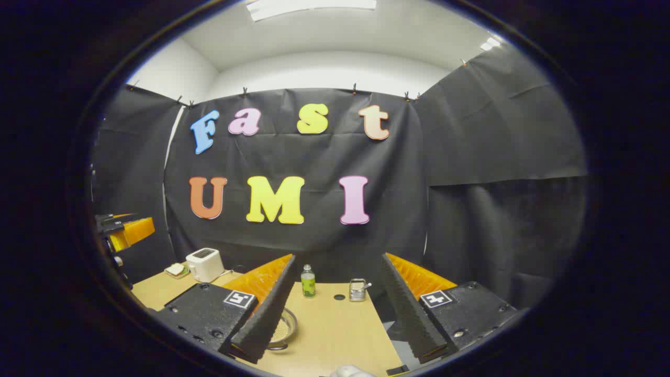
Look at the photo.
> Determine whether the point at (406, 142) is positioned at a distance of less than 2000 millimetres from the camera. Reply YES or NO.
YES
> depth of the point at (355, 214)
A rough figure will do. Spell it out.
nine hundred forty millimetres
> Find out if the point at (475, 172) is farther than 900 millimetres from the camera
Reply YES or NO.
NO
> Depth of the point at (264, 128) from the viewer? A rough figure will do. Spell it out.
nine hundred sixty-eight millimetres
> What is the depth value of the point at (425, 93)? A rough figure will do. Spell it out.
eight hundred sixty-six millimetres
